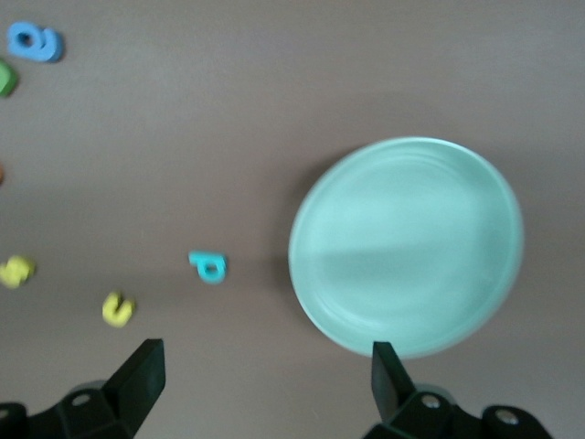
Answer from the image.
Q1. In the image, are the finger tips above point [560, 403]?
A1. yes

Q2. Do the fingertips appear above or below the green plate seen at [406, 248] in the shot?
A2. below

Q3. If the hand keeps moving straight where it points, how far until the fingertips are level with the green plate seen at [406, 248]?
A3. 0.160 m

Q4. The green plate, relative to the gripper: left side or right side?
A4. right

